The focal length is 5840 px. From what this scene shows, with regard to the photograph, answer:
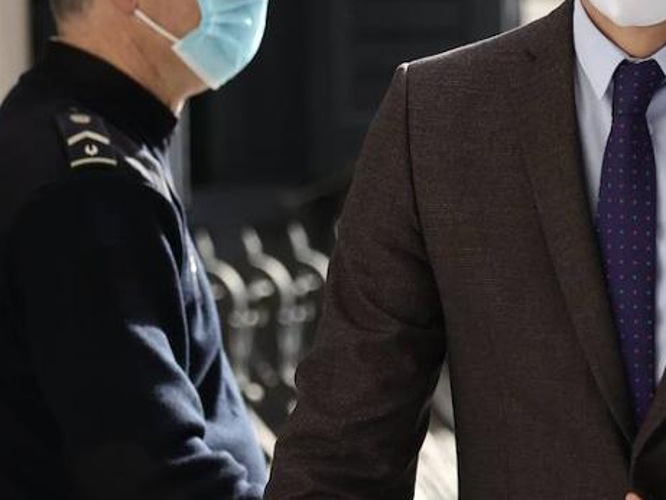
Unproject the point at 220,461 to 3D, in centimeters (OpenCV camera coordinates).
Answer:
(-14, 26, 705)

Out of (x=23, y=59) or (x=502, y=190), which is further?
(x=23, y=59)

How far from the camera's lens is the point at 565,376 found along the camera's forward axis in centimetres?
550

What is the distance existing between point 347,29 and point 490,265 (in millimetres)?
7842

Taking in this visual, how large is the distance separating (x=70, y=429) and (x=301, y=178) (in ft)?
21.5

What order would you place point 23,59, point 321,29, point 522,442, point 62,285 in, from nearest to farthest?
point 522,442, point 62,285, point 23,59, point 321,29

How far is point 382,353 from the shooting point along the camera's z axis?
222 inches

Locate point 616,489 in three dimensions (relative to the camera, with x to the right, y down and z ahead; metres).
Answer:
(0.27, 0.22, 5.47)

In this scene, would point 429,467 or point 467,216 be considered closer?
point 467,216

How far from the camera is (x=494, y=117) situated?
5.68 m

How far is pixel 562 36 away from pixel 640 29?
92 mm

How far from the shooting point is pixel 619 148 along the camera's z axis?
560 centimetres

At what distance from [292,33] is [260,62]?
103 mm

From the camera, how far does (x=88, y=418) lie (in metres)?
6.97

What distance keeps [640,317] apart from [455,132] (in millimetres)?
304

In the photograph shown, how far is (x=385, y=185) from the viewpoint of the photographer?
571 centimetres

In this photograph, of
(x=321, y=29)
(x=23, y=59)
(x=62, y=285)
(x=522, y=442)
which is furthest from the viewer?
(x=321, y=29)

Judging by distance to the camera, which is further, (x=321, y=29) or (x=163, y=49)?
(x=321, y=29)

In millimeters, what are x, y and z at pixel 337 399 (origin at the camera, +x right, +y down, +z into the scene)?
(4, 145, 5649)

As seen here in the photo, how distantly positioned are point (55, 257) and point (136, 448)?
284 mm

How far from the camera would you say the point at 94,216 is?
7.12m

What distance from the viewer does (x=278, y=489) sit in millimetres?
5682

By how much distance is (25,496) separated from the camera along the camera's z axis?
7.26 m
